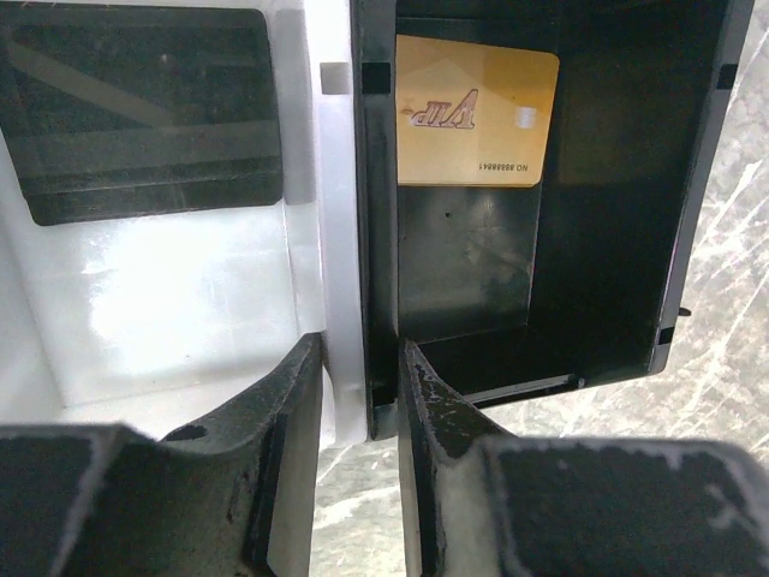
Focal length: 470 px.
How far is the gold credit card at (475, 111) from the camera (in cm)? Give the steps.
True size ≈ 5.5 cm
Edges: (474, 186), (477, 45)
Size in pixels = √((477 − 474)² + (186 − 45)²) = 141 px
Distance = focal length × true size / size in pixels = 470 × 5.5 / 141 = 18.3 cm
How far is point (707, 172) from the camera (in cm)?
15.5
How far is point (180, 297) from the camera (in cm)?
19.4
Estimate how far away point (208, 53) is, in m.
0.162
